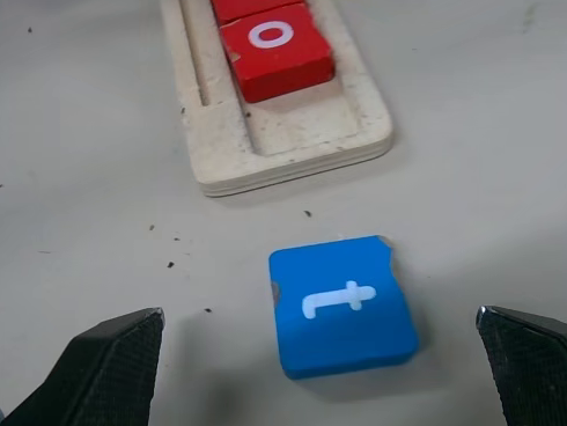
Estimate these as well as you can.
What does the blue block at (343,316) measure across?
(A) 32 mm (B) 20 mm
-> A
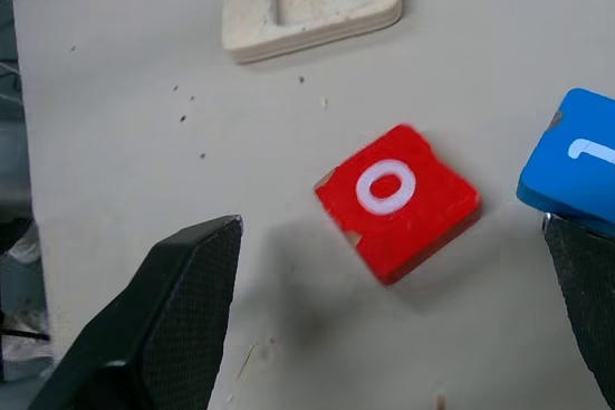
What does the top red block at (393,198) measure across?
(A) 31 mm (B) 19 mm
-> A
